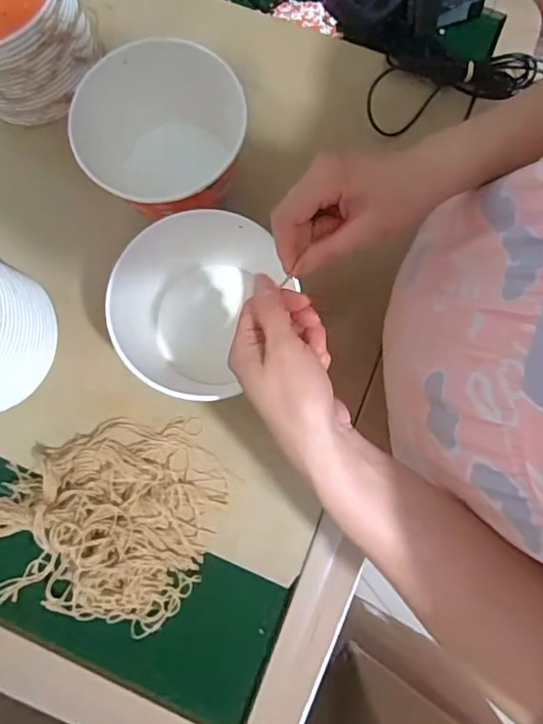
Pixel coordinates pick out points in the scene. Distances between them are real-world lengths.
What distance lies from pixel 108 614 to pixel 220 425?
20.8 centimetres

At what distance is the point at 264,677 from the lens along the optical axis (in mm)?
556

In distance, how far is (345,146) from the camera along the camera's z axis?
2.047ft

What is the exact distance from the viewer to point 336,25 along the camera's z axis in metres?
0.603

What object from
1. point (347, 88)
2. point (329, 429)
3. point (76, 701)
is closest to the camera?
point (329, 429)

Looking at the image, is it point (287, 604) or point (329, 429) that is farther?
point (287, 604)

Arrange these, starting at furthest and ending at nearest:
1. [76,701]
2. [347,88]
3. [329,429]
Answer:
[347,88] → [76,701] → [329,429]

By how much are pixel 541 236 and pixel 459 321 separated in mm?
74

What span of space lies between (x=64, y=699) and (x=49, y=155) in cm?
56.8

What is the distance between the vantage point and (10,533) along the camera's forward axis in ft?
1.830

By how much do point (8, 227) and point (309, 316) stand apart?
422 millimetres

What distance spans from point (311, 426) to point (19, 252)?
1.454 feet

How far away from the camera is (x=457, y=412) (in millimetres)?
320

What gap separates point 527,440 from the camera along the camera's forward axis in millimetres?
268

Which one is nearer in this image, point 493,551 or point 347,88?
point 493,551

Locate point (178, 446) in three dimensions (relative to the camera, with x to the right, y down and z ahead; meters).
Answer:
(-0.099, 0.082, 0.565)

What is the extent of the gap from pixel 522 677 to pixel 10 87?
64.3 centimetres

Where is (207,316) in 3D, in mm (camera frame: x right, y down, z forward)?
(-71, -54, 568)

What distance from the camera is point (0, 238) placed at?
1.910 feet

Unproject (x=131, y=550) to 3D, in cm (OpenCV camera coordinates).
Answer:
(-13.2, 16.9, 51.9)

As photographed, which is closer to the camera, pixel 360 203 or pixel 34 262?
pixel 360 203

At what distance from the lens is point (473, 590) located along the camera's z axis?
12.25 inches

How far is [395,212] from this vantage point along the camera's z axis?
13.06 inches
